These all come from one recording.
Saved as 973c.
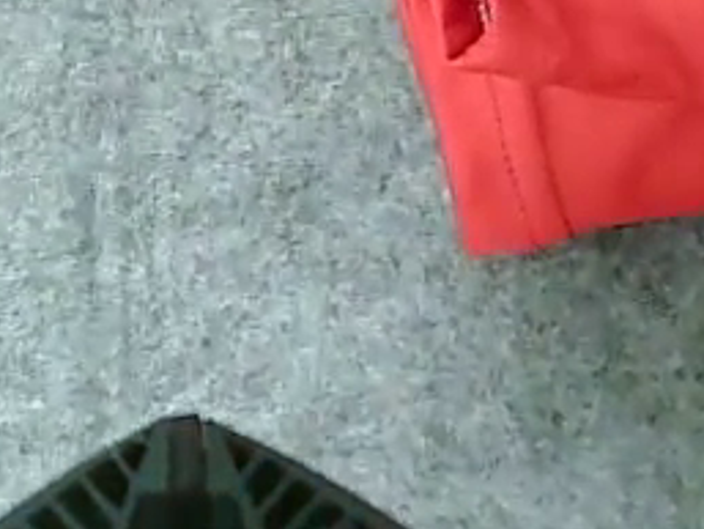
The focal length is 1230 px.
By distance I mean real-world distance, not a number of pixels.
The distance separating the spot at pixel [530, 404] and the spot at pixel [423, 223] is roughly 1.5 in.
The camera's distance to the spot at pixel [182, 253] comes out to 9.6 in.
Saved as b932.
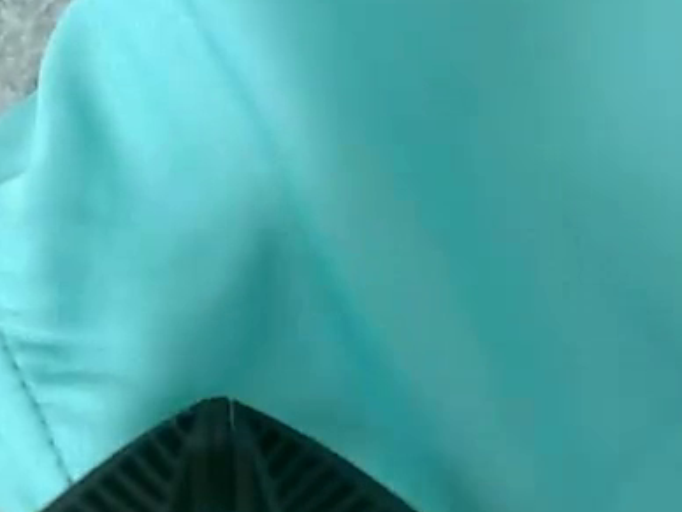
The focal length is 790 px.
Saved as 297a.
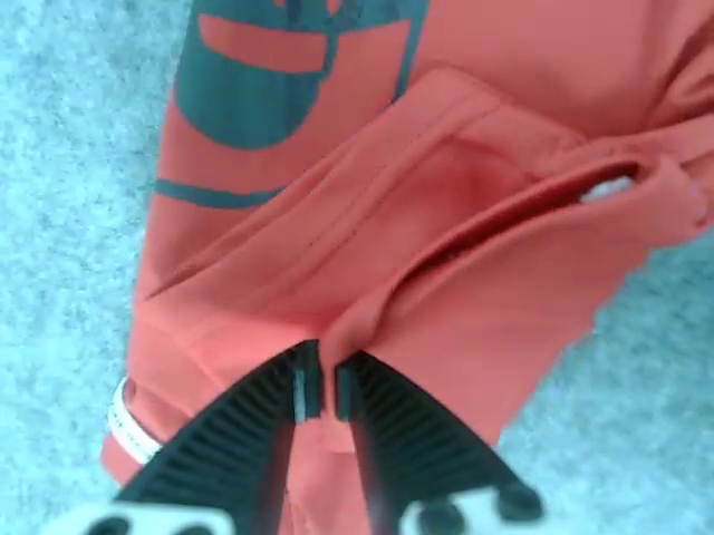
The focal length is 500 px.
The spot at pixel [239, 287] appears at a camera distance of 5.4 in.
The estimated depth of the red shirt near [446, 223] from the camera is 5.1 in.
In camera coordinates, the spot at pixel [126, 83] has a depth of 5.5 in.
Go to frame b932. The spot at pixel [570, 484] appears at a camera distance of 5.0 in.
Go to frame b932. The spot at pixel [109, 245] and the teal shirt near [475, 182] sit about 2.3 in from each other.
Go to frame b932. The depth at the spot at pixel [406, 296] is 5.0 in.
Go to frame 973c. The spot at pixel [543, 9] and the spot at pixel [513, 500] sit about 3.5 in from each other.
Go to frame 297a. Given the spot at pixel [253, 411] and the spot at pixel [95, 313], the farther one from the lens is the spot at pixel [95, 313].
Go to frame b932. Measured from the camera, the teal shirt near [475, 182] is 5.0 in away.
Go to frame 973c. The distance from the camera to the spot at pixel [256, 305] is 9.4 in.
